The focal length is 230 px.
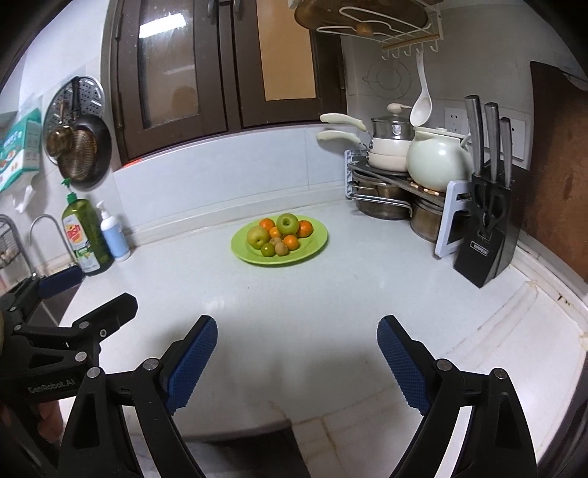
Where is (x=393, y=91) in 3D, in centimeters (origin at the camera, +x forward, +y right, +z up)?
(50.0, 28.3, 48.0)

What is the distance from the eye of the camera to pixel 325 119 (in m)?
0.542

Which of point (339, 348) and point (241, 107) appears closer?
point (339, 348)

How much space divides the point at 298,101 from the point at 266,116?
0.377 feet

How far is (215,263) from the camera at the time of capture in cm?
47.4

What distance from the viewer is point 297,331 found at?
12.21 inches

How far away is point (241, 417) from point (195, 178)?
0.589 m

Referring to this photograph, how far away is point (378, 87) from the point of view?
522 mm

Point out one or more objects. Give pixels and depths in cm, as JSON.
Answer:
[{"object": "green apple", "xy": [287, 223], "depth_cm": 47.8}, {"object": "green plate", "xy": [316, 243], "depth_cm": 48.0}, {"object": "yellow-green pear", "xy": [257, 237], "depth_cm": 47.8}]

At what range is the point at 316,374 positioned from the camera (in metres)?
0.250

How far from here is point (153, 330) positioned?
0.317 metres

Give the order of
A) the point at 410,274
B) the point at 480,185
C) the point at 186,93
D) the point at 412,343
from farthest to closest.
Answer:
the point at 186,93 > the point at 410,274 > the point at 480,185 > the point at 412,343

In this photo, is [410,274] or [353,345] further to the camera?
[410,274]

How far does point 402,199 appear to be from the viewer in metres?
0.542

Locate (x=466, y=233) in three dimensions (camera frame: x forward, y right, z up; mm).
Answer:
(344, 323, 37)

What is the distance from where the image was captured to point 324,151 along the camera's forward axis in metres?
0.648

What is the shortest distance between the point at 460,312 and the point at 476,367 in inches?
4.21

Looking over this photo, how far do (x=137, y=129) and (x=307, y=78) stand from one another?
566 millimetres
